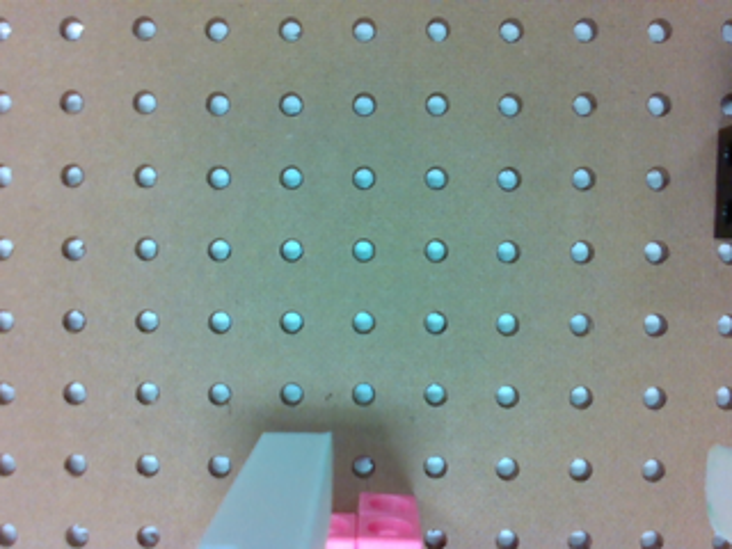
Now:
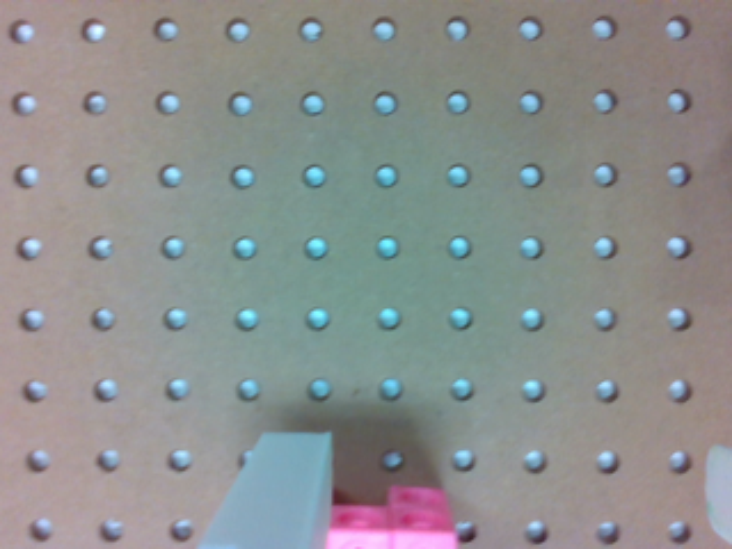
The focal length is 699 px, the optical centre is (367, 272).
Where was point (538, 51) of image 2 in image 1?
[518, 53]
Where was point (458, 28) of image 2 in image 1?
[439, 29]
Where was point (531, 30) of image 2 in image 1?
[512, 32]
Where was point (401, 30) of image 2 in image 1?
[381, 31]
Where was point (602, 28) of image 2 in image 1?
[583, 30]
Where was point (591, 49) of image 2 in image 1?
[571, 51]
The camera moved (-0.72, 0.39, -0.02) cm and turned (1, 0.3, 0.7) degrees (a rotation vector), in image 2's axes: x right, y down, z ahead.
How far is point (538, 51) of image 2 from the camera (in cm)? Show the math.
Same point in image 1: (518, 53)
Lens distortion: small
With the camera's turn undone = (518, 53) rotated by (-1, -0.3, -0.7) degrees = (511, 65)
Disparity in x = 511 − 538 = -27 px
Pixels from centre = 511 − 367 = 144 px
Depth = (focal length × move right − pixels from centre × move ahead) / disparity = (699 × (-0.72) − 144 × (-0.02)) / (-27) = (-503.28 − (-2.88)) / (-27) = -500.4 / (-27) = 18.5 cm
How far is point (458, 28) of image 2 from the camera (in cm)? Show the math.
Same point in image 1: (439, 29)
Lens distortion: small
With the camera's turn undone = (439, 29) rotated by (-1, -0.3, -0.7) degrees = (432, 42)
Disparity in x = 432 − 458 = -26 px
Pixels from centre = 432 − 367 = 65 px
Depth = (focal length × move right − pixels from centre × move ahead) / disparity = (699 × (-0.72) − 65 × (-0.02)) / (-26) = (-503.28 − (-1.3)) / (-26) = -501.98 / (-26) = 19.3 cm
